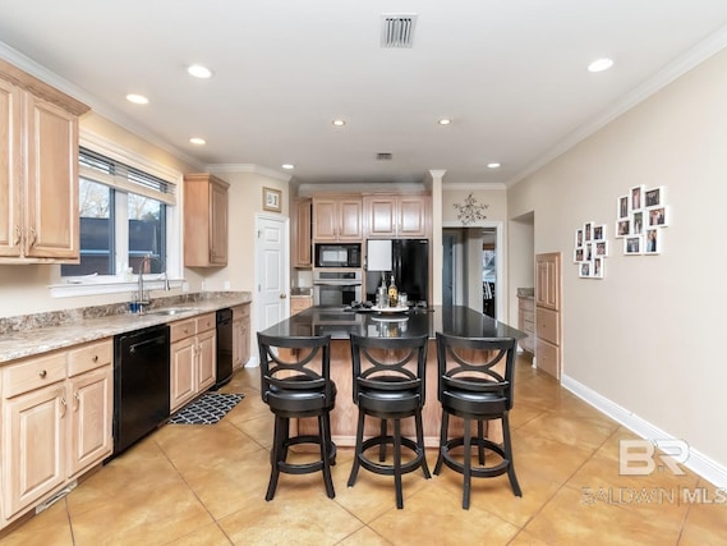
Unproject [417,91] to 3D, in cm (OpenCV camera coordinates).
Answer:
(43, -143, 285)

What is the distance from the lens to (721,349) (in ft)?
7.06

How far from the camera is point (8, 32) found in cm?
221

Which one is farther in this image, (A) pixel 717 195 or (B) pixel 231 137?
(B) pixel 231 137

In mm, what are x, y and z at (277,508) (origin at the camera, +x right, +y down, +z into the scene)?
(-471, 1301, 2020)

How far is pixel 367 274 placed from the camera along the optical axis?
5.49 meters

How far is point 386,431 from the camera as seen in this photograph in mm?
2501

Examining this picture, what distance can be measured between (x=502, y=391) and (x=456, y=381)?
0.25 m

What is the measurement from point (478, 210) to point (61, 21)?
5232 millimetres

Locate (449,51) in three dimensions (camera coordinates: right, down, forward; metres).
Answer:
(0.55, -1.43, 2.32)

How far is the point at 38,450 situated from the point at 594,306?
426 centimetres

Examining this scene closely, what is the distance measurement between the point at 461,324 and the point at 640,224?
1.64 meters

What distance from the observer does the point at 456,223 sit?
5.87 metres

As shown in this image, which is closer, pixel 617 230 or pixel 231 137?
pixel 617 230

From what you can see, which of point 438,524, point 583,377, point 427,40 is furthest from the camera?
point 583,377

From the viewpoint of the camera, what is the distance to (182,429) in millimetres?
3059

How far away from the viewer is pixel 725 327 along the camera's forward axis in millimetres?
2126

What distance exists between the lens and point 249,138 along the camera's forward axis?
3956mm

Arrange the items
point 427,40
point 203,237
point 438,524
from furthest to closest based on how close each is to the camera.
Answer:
point 203,237
point 427,40
point 438,524

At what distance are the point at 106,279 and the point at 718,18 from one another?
15.5 ft

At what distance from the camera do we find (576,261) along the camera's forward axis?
370 centimetres

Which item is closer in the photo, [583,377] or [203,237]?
[583,377]

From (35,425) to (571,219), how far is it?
4588mm
